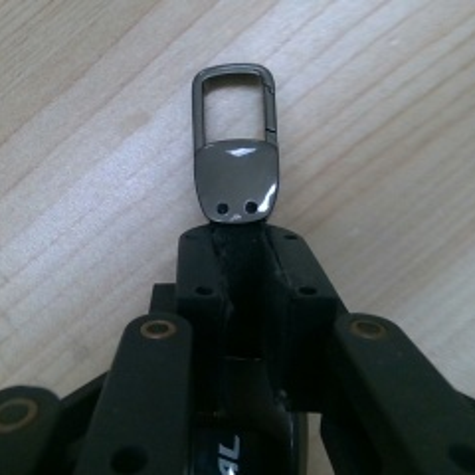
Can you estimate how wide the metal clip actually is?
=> 0.018 m
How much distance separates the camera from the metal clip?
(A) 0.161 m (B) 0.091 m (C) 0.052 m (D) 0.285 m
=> (B) 0.091 m
